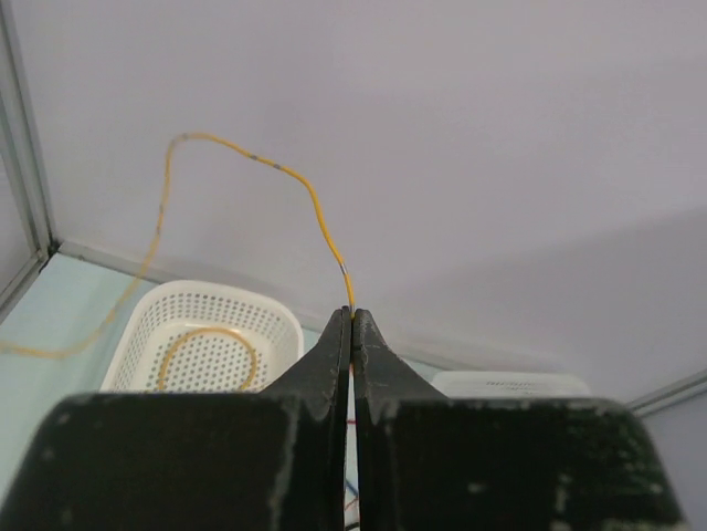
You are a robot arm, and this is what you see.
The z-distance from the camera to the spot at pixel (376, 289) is 719 millimeters.
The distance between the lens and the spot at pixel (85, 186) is 608 millimeters.
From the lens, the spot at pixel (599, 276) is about 650 millimeters away.
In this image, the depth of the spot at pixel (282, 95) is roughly 480 millimeters.
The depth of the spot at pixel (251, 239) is 658 millimeters.
